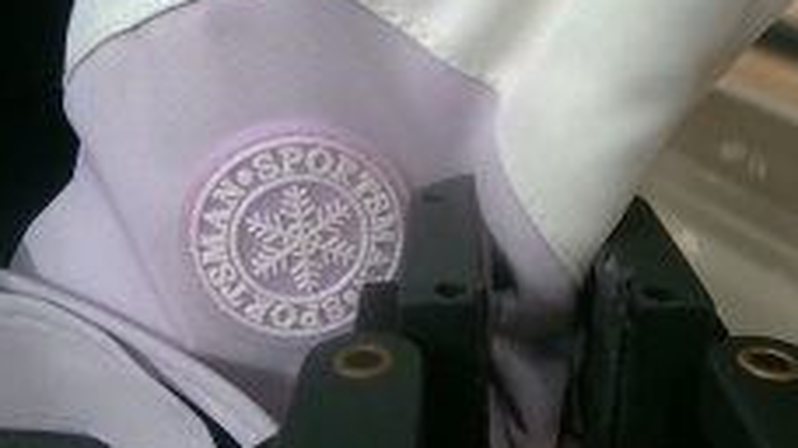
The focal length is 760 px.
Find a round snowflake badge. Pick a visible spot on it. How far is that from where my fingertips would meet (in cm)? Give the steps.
Where the fingertips would meet: at (507, 253), depth ≈ 11.2 cm
Round snowflake badge: at (295, 239), depth ≈ 10.2 cm
Ahead = object depth - fingertip depth = 10.2 - 11.2 = -1.0 cm
Right of the fingertips ≈ -2.9 cm
Down from the fingertips ≈ -0.2 cm
Distance = √(ahead² + right² + down²) = √((-1.0)² + (-2.9)² + (-0.2)²) = 3.1 cm
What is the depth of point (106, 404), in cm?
9.8
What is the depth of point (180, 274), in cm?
10.0
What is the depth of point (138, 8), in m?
0.09
